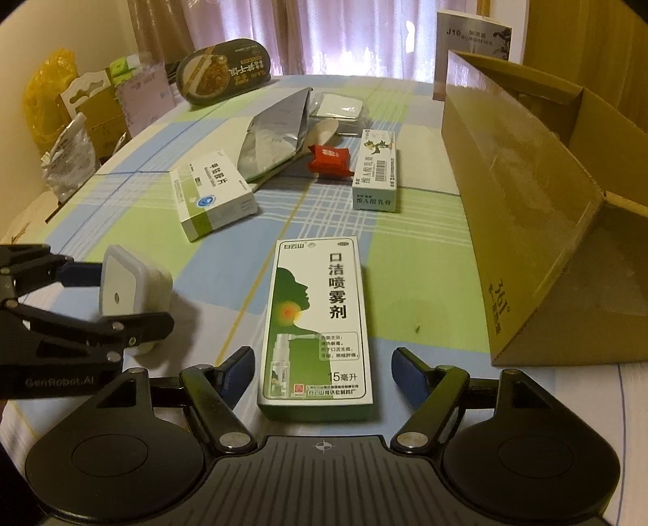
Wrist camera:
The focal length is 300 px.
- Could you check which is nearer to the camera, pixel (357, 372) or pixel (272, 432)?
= pixel (357, 372)
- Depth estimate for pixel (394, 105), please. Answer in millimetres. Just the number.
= 446
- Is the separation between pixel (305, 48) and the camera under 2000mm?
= yep
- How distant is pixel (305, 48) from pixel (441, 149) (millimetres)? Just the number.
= 1270
